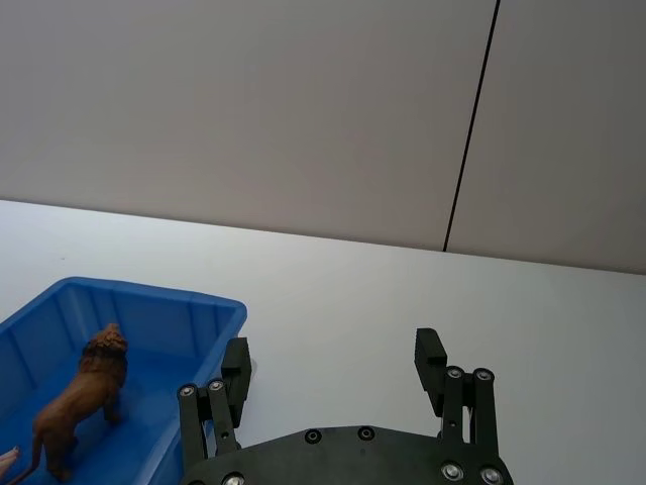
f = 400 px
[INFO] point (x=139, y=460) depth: 28.7 cm.
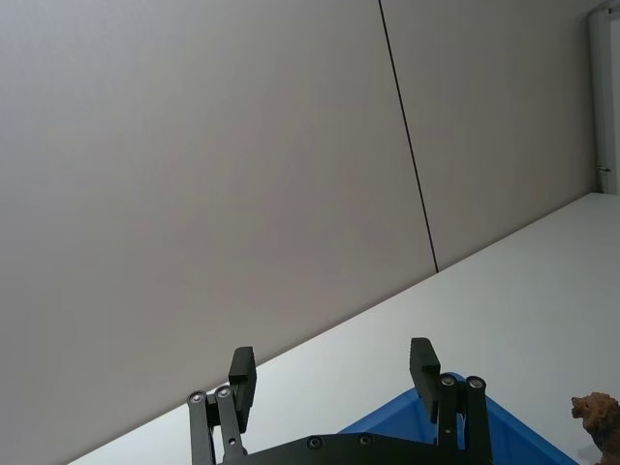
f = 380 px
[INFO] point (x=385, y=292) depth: 64.9 cm.
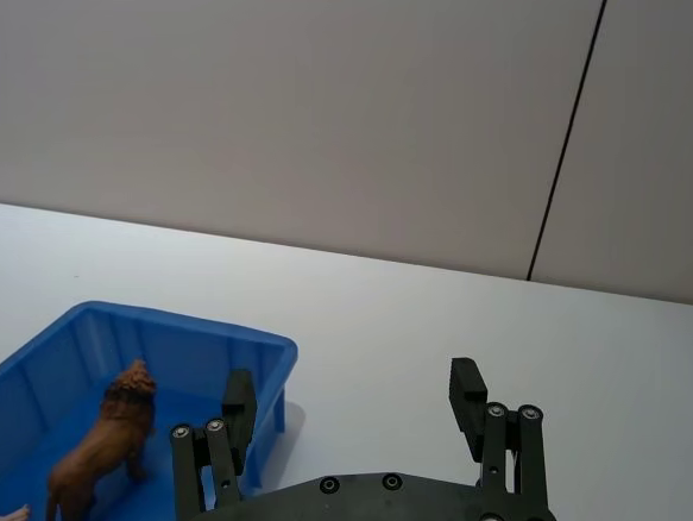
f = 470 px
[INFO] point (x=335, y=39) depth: 47.8 cm.
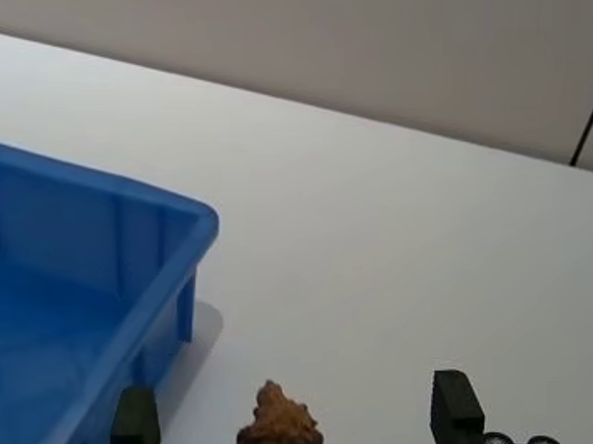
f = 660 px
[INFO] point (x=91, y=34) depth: 57.2 cm.
